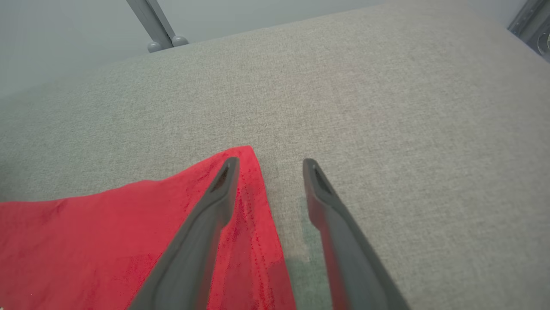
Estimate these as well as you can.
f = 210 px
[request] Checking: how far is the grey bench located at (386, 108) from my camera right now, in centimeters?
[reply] 18.2 centimeters.
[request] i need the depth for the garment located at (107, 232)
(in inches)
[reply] 5.7 inches.
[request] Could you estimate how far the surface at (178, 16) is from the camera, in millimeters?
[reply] 507 millimeters.
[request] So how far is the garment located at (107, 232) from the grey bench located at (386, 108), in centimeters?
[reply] 23.9 centimeters.
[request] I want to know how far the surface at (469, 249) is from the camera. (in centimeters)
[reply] 12.4 centimeters.
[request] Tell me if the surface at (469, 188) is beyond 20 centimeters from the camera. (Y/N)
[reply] N.
